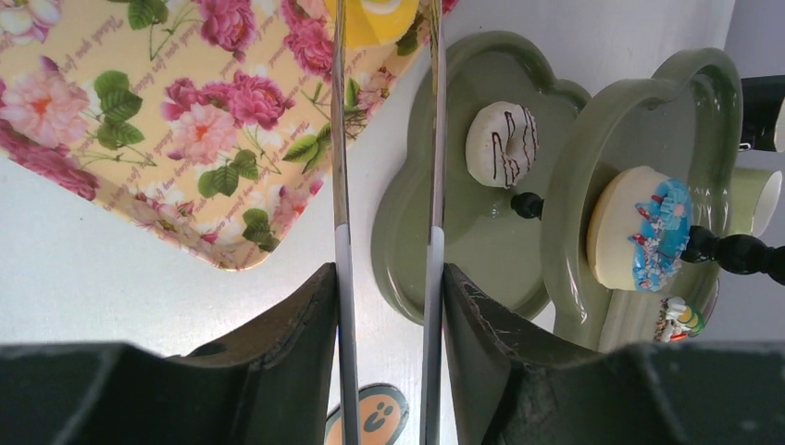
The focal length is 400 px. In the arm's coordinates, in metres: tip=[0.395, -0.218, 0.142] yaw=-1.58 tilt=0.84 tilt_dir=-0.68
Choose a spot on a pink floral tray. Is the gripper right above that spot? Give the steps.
Pink floral tray: at (165, 93)
Spot straight below the gripper: (279, 211)
Gap right in the picture: about -0.054 m
Gap up in the picture: about 0.069 m
Picture right, in the arm's axes = (cos(yaw), sin(yaw)) = (cos(-1.58), sin(-1.58)) = (-0.009, -1.000)
Picture up, in the arm's axes = (-sin(yaw), cos(yaw)) = (1.000, -0.009)
Move = gap right * picture right + gap up * picture up = -0.054 * (-0.009, -1.000) + 0.069 * (1.000, -0.009) = (0.069, 0.053) m
New position = tip + move = (0.395, -0.218) + (0.069, 0.053) = (0.464, -0.165) m
Length of the move = sqrt(0.069^2 + 0.053^2) = 0.087 m
Lined up (within 0.02 m)? 0.087 >= 0.02, so no
